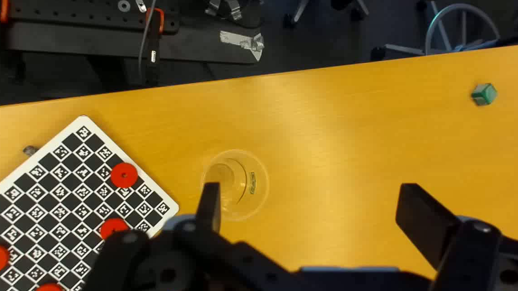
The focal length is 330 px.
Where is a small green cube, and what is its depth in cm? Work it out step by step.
Location: (484, 94)
Edges: (482, 83), (485, 105)
Apparent size = √((485 − 482)² + (105 − 83)²) = 22 px
Physical size ≈ 4.5 cm
Depth = focal length × physical size ÷ apparent size = 330 × 4.5 ÷ 22 = 67.5 cm
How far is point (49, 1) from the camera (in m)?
0.523
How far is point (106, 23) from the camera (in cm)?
54.7
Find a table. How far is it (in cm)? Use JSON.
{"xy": [307, 199], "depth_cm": 58.9}
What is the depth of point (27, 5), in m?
0.514
